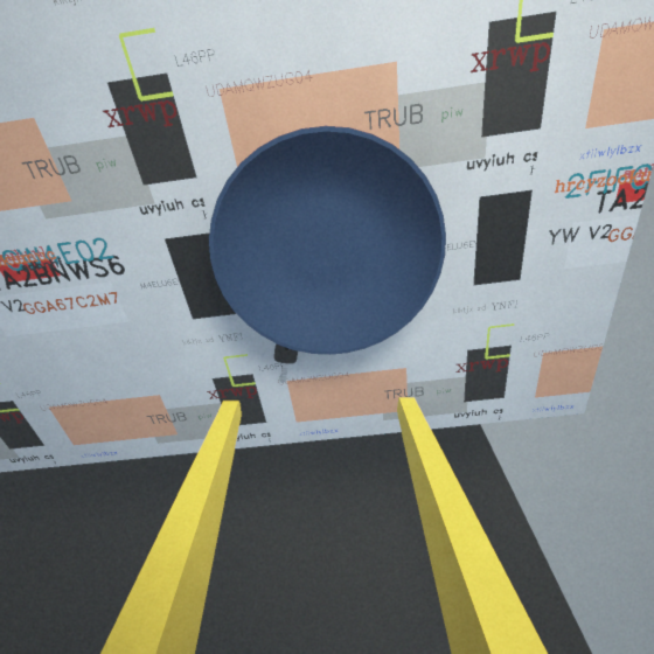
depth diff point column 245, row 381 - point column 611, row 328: -0.82 meters
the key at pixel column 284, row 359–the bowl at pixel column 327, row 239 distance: 0.12 meters
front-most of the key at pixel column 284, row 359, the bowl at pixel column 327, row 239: The bowl
